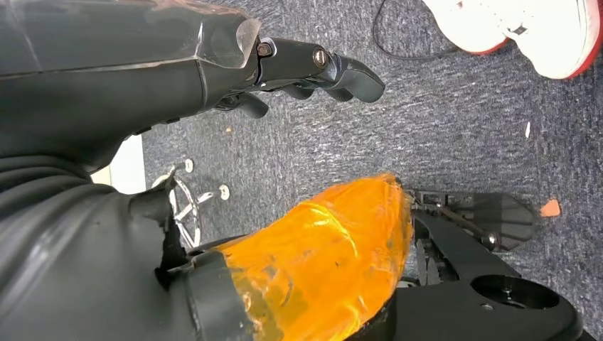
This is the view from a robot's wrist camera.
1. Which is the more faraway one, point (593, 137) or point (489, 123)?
point (489, 123)
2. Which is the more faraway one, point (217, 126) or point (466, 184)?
point (217, 126)
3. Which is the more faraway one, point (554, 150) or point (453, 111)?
point (453, 111)
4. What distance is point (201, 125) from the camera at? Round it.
roughly 103 cm
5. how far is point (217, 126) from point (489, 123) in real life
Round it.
roughly 74 cm
